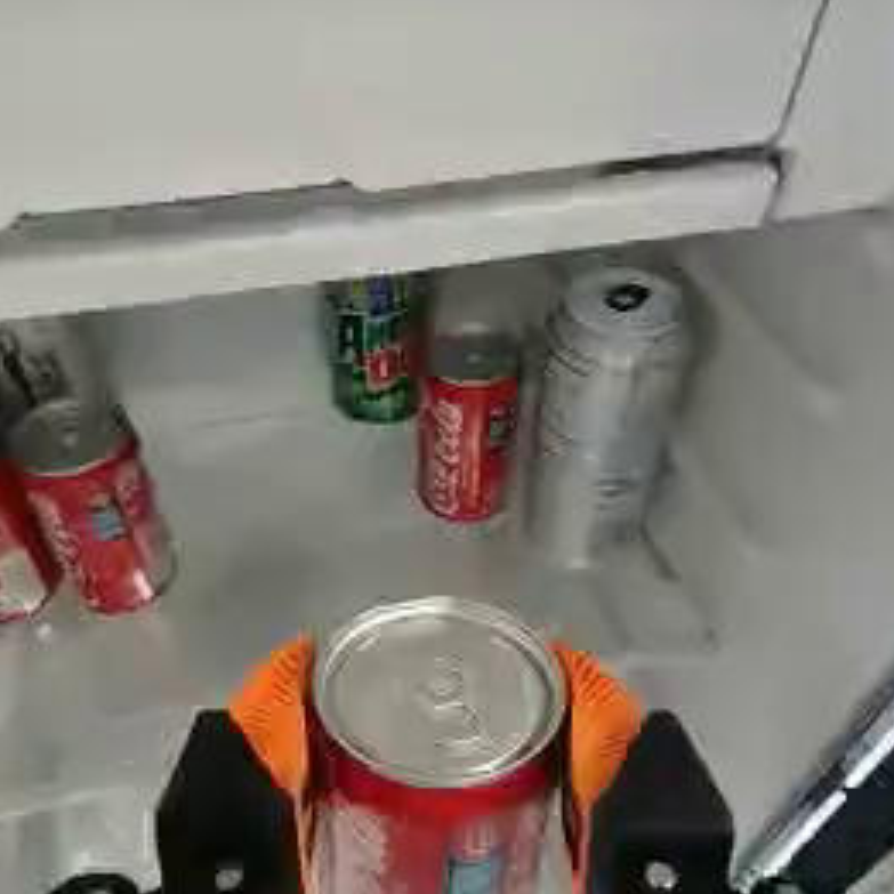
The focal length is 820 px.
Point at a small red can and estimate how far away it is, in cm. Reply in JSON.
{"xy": [77, 453], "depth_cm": 37.0}
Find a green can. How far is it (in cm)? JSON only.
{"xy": [375, 316], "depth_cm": 47.8}
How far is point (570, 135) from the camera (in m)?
0.213
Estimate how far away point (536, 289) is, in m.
0.505
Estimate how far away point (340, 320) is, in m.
0.489
